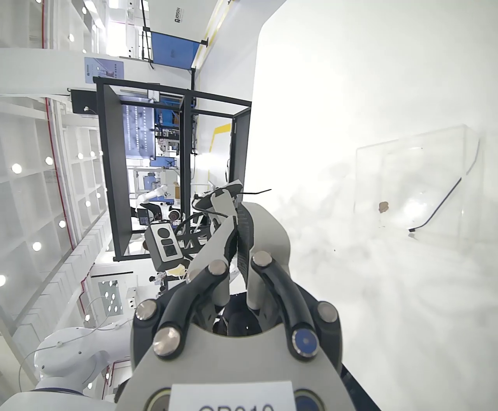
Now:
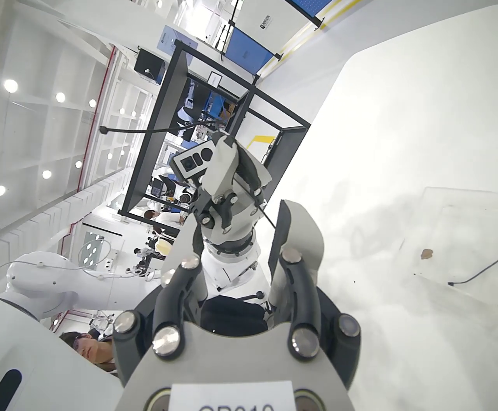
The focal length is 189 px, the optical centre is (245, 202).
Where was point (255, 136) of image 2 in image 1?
[214, 128]
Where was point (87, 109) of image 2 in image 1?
[46, 168]
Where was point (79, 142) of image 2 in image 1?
[52, 203]
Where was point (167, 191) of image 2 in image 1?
[154, 216]
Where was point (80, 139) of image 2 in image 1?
[53, 200]
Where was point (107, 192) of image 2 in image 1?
[101, 238]
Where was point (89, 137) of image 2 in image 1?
[60, 194]
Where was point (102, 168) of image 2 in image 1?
[85, 217]
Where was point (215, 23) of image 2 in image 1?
[132, 34]
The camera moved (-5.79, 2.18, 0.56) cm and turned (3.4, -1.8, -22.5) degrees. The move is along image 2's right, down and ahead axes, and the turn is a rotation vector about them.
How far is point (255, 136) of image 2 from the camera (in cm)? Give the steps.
Match in image 1: (214, 128)
Lens distortion: small
Without the rotation = (214, 128) rotated by (-3.4, 1.8, 22.5) degrees = (248, 136)
Shift in x = 248 - 255 = -7 px, too small to triangulate
Depth by eye ≈ 313.9 cm
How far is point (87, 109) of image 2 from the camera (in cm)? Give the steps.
Match in image 1: (46, 168)
Lens distortion: too large to triangulate
Depth by eye ≈ 376.6 cm
